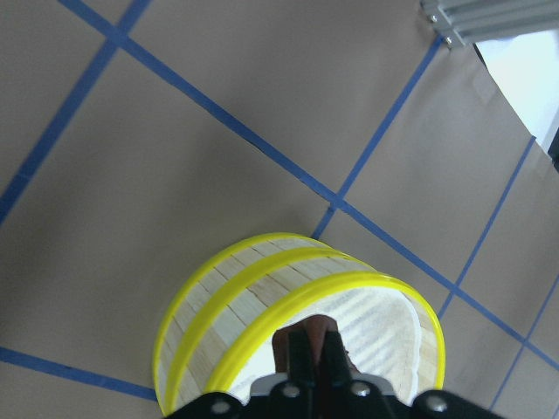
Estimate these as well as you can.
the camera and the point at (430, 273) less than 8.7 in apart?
nope
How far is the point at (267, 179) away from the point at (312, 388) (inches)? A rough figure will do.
10
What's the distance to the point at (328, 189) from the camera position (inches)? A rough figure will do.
16
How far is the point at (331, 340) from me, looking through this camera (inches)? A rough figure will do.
6
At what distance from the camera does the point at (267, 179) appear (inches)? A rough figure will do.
14
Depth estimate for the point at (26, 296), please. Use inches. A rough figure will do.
11
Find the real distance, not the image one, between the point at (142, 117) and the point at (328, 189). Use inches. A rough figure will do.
7
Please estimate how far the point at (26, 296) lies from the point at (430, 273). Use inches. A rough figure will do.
17
